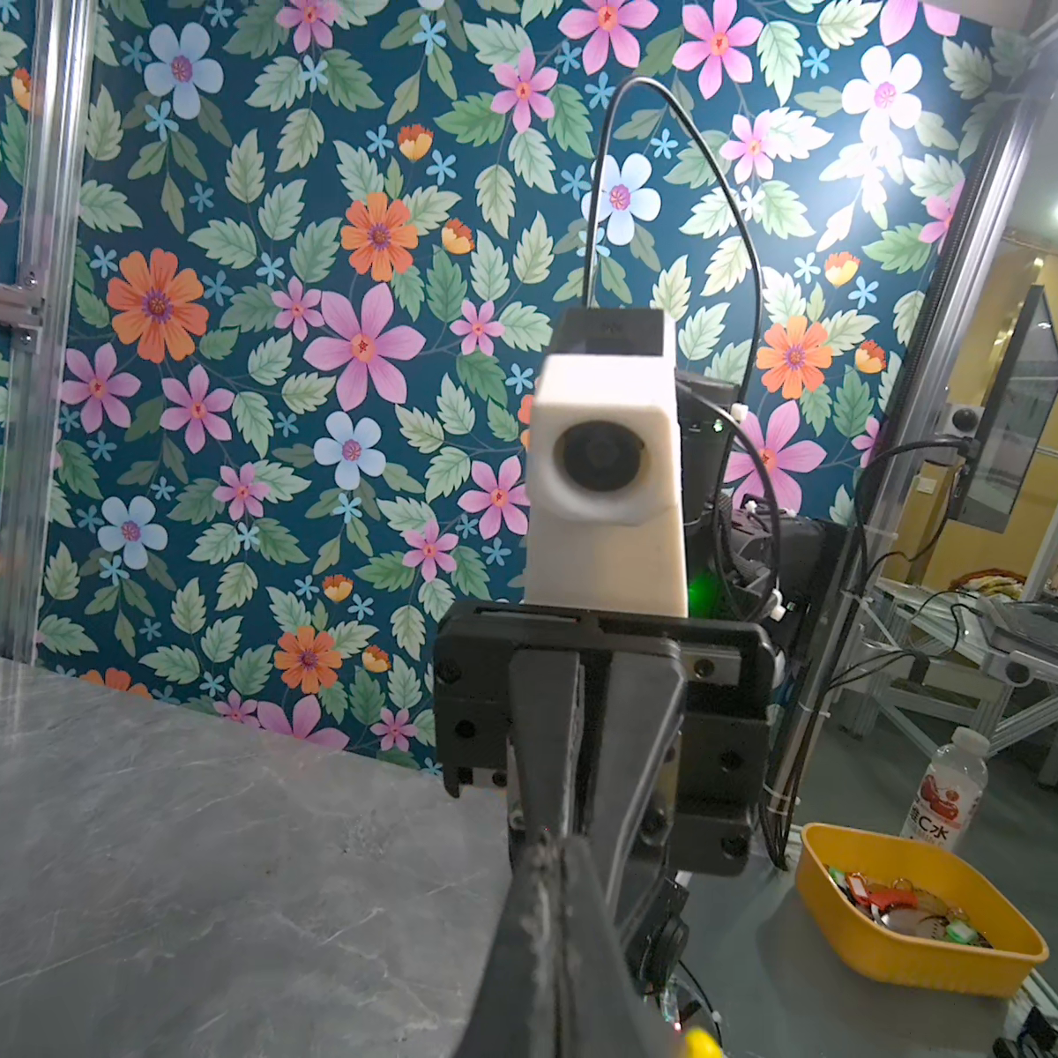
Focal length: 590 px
1. Measure how far the yellow tub seen at (912,963) and the plastic bottle seen at (942,798) are from each other. A rough figure will do. Use a full sentence.
The vector from the yellow tub to the plastic bottle has a length of 260 mm.
2. i wonder if the yellow tub is wider than 600 mm
(yes/no)
No
3. Guess how far the yellow tub is from the lens. A rough figure will do. Use a full sentence.
From the viewpoint of this photo, the yellow tub is 602 mm away.
